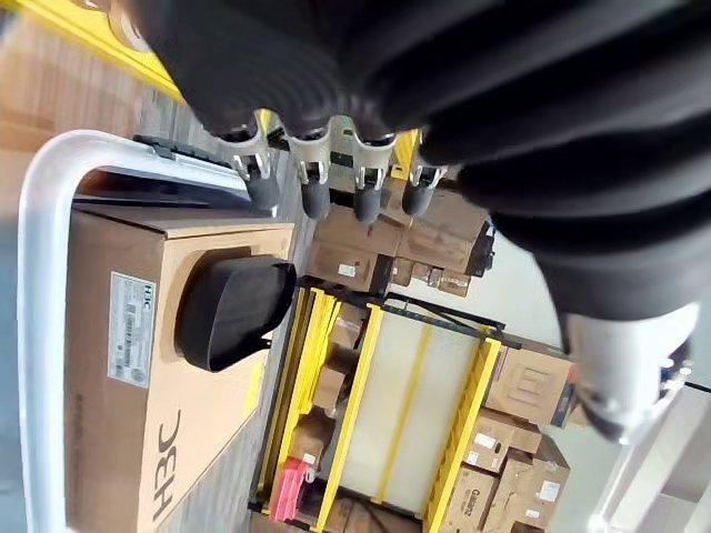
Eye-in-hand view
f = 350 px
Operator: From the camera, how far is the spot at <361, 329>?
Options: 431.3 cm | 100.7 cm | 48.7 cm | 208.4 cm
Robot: 208.4 cm
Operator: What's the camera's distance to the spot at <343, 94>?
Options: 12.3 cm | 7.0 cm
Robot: 7.0 cm
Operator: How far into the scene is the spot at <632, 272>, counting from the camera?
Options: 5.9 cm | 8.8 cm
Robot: 5.9 cm
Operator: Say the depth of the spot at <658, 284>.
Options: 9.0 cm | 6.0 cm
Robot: 6.0 cm
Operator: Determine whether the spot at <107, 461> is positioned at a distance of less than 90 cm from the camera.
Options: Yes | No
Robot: Yes
